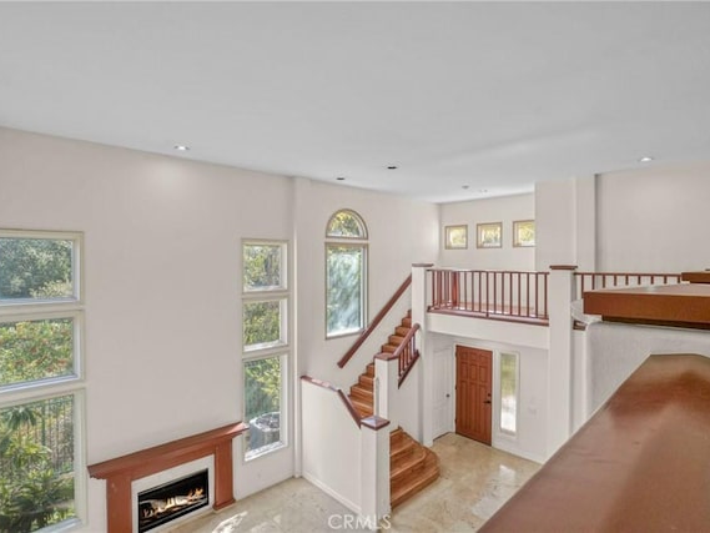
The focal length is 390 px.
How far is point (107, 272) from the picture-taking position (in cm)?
403

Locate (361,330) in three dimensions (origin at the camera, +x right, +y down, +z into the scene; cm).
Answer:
(10, 108, 662)

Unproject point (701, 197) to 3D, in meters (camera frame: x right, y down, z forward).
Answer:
(4.28, -0.85, 4.86)

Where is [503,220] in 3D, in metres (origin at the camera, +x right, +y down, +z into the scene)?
(2.80, -0.87, 7.38)

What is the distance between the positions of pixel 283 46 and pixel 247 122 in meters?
1.32

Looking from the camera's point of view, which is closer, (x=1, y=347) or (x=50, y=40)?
(x=50, y=40)

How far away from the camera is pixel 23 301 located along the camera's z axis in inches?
143

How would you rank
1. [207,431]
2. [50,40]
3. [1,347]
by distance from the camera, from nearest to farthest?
[50,40]
[1,347]
[207,431]

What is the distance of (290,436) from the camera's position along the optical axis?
5583mm

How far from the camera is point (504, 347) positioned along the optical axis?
21.9ft

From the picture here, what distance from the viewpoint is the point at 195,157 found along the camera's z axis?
14.9ft

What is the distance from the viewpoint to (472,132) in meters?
3.70

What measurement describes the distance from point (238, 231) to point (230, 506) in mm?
3443

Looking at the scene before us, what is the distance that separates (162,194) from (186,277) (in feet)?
3.26

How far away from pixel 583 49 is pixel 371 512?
16.0 feet

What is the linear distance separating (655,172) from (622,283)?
4.98 ft

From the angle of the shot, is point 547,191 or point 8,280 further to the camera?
point 547,191

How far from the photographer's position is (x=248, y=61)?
2363mm

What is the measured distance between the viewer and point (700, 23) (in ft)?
6.63

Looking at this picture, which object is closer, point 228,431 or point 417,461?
point 228,431

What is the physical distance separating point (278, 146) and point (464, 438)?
596 cm

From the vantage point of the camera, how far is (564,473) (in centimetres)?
36

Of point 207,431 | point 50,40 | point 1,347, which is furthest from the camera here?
point 207,431
